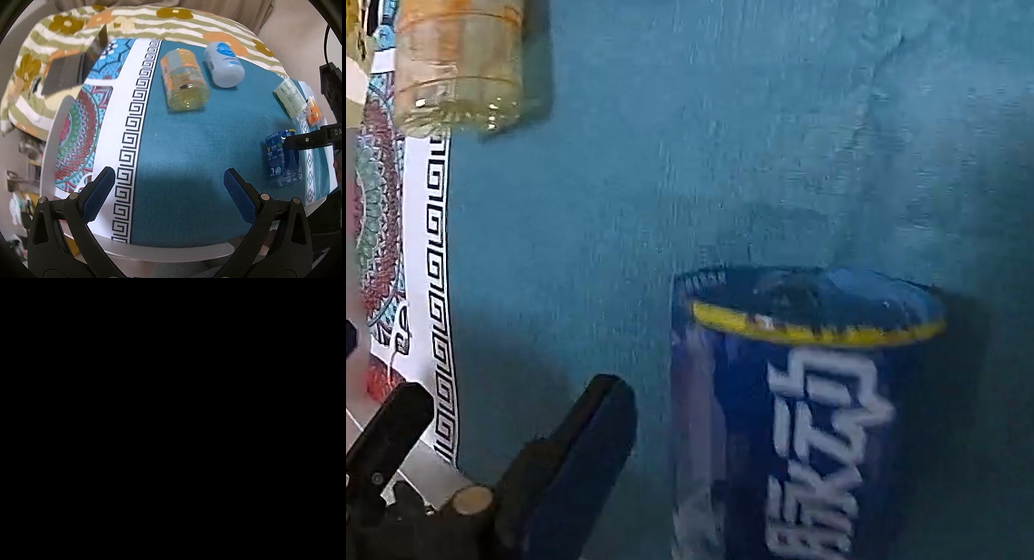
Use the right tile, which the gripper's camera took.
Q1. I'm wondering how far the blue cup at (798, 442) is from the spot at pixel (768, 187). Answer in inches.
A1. around 3.4in

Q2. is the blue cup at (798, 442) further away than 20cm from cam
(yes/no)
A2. no

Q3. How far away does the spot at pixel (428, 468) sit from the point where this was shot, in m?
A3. around 0.320m

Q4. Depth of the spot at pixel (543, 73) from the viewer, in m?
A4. around 0.220m

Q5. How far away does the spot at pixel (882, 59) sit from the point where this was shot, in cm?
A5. around 13.8cm

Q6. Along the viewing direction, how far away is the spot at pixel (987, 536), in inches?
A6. around 5.4in

